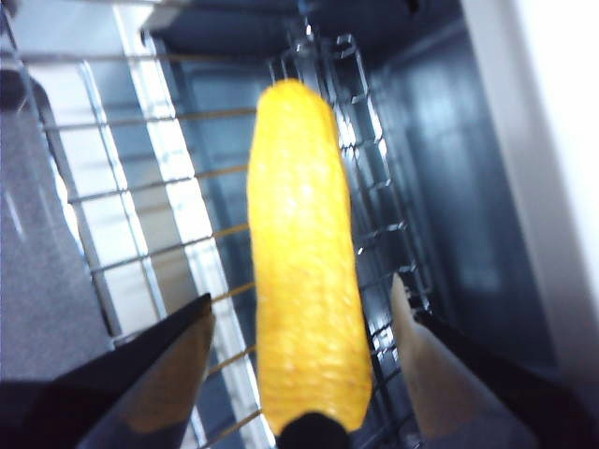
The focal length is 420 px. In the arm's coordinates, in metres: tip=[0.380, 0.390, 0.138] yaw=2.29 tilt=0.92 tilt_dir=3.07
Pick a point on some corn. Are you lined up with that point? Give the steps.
Corn: pixel (304, 282)
Where the gripper would land if lowered vertically: (306, 304)
Gap right in the image ≈ -0.003 m
Gap up in the image ≈ 0.007 m
Image right, in the arm's axes = (cos(yaw), sin(yaw)) = (cos(2.29), sin(2.29)) = (-0.659, 0.752)
Image up, in the arm's axes = (-sin(yaw), cos(yaw)) = (-0.752, -0.659)
Move = gap right × image right + gap up × image up = -0.003 × (-0.659, 0.752) + 0.007 × (-0.752, -0.659) = (-0.003, -0.007) m
Goal = tip + move = (0.380, 0.390) + (-0.003, -0.007) = (0.377, 0.383) m
Distance to move = √((-0.003)² + (-0.007)²) = 0.008 m
Lined up (within 0.02 m)? 0.008 < 0.02, so yes
